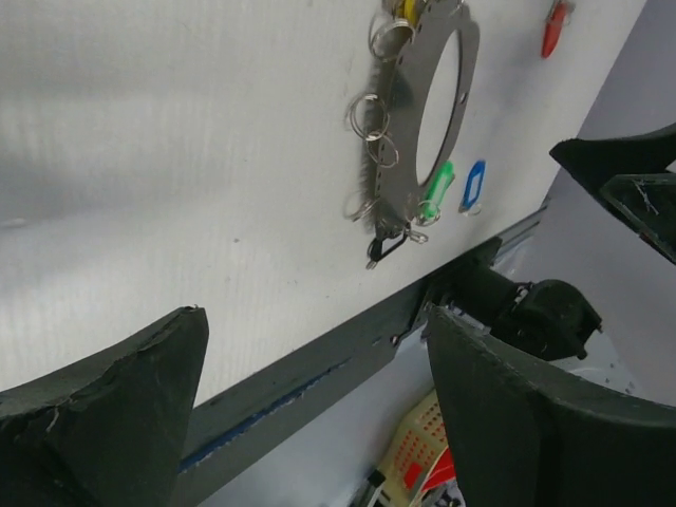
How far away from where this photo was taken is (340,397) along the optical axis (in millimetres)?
475

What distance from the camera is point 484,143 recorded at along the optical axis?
1.383 feet

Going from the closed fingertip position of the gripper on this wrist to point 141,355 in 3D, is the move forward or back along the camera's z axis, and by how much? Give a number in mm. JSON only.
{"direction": "back", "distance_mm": 53}

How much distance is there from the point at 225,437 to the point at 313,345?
93 mm

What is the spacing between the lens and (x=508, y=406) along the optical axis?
8.4 centimetres

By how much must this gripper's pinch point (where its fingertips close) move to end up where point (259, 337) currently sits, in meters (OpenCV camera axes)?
(-0.043, 0.034, 0.144)

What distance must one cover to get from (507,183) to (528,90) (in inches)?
4.97

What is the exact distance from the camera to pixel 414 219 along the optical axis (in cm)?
38.2

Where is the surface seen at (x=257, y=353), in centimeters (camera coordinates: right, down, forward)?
(-5.4, 6.6, 30.2)

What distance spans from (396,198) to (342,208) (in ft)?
0.147

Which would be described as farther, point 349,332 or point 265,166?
point 349,332

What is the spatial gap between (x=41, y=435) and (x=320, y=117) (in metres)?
0.198

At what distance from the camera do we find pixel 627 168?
0.365 m

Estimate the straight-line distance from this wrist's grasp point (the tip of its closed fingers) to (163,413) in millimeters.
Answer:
57

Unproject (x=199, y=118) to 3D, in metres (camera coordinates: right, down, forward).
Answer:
(-0.055, -0.053, 0.178)

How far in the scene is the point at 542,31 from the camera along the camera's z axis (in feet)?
1.294

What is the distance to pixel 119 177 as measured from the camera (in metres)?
0.164

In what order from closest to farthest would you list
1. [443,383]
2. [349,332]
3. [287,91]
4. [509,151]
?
1. [443,383]
2. [287,91]
3. [349,332]
4. [509,151]

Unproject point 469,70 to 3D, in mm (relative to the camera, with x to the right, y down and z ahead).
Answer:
(93, -130, 330)

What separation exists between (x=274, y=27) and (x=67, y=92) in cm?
8.5

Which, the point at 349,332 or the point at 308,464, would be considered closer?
the point at 349,332

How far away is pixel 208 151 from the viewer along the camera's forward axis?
0.621ft

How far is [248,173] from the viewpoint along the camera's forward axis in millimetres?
214

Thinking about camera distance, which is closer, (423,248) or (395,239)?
(395,239)

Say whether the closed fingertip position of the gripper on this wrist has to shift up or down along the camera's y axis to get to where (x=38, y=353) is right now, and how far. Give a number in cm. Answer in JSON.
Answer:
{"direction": "down", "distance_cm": 1.9}

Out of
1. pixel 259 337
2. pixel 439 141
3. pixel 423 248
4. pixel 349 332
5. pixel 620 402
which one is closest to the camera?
pixel 620 402

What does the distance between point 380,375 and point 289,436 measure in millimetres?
159
